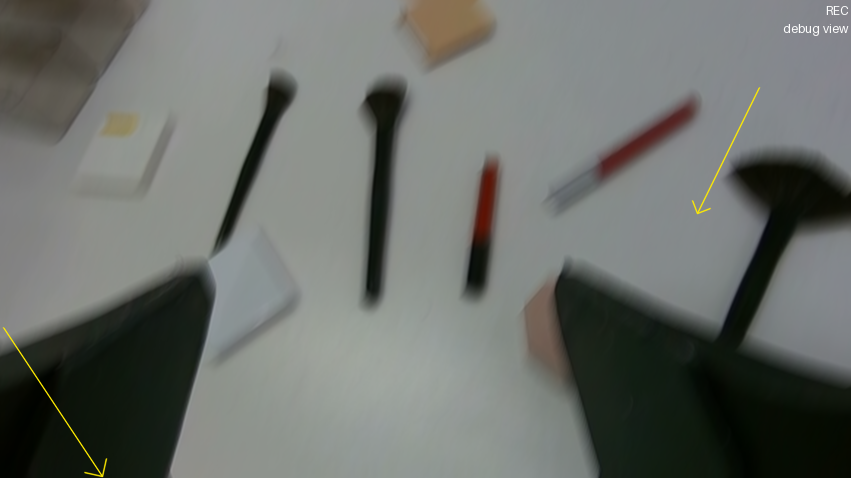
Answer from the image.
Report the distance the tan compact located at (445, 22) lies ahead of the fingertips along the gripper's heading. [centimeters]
37.5 cm
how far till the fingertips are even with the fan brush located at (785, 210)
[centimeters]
15.7 cm
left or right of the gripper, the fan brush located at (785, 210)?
Right
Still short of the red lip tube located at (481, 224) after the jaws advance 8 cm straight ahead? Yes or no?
Yes
